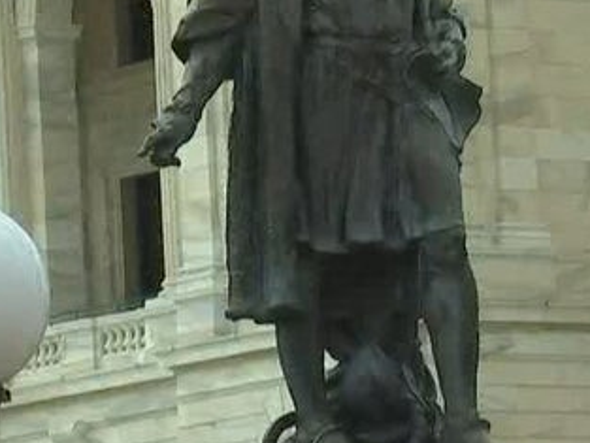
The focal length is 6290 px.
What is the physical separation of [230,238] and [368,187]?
0.53 m

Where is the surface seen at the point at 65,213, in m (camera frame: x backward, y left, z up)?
(-73.01, 2.66, 0.09)

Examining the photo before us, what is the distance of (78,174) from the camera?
73187mm

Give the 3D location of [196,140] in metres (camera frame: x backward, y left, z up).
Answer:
(-67.84, 1.06, 0.87)

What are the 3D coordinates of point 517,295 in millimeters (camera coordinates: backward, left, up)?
(-65919, -2330, -770)

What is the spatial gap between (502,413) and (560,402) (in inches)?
40.6

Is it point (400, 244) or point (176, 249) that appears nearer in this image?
point (400, 244)

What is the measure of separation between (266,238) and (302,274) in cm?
18

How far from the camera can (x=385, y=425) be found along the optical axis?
22118 millimetres

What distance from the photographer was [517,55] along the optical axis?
216ft

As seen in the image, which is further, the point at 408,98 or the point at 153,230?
the point at 153,230

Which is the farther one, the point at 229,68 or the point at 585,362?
the point at 585,362

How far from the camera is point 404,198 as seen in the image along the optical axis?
72.2 ft

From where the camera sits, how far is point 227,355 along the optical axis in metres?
68.0

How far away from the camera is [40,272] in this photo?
1918cm

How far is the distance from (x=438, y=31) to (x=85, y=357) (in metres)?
49.7

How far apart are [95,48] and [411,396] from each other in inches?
2103

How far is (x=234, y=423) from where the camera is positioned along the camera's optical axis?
67.9 meters

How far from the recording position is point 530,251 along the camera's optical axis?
216 ft

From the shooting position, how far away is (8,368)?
1903 cm

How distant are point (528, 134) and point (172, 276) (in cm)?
524
